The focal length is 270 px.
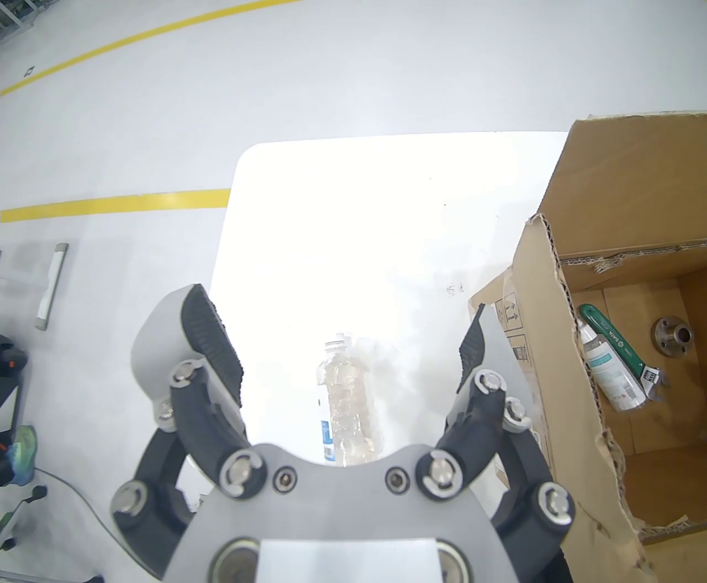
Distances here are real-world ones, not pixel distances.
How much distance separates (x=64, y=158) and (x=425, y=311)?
2.41 meters

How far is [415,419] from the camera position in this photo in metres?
0.36

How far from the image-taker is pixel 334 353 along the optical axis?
15.69 inches

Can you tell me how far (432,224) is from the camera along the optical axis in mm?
419

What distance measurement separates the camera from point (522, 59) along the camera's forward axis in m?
1.15

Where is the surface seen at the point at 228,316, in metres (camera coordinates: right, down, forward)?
(-0.196, 0.037, 0.441)

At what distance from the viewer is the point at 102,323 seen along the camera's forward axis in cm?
120.6

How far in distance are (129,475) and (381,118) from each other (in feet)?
6.29

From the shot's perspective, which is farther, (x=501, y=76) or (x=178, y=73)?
(x=178, y=73)

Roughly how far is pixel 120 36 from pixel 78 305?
7.013 ft

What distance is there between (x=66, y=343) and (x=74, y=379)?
19.0cm

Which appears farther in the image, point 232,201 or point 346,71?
point 346,71

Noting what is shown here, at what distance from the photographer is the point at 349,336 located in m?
0.40

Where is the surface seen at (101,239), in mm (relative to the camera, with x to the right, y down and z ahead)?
(-1286, -292, 1322)

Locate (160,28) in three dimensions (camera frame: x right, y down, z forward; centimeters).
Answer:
(-132.1, -190.1, 168.5)

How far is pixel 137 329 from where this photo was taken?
3.837 feet

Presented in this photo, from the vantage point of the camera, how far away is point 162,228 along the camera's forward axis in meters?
1.27

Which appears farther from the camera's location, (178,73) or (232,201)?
(178,73)

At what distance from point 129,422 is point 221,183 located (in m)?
1.16

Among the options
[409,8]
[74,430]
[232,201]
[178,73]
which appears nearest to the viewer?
[232,201]

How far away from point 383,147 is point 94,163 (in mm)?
1936

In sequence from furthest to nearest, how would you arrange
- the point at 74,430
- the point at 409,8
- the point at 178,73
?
the point at 178,73
the point at 409,8
the point at 74,430

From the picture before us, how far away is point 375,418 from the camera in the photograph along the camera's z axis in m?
0.37
